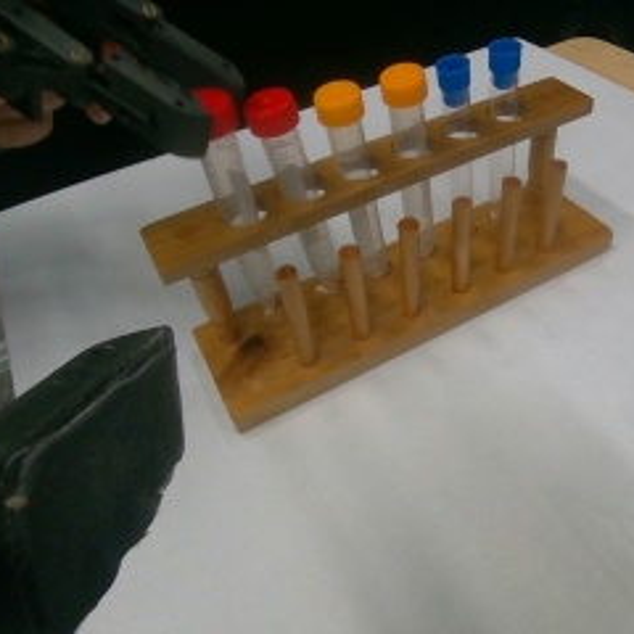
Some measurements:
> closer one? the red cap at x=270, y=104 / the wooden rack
The red cap.
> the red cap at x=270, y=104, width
2.0 cm.
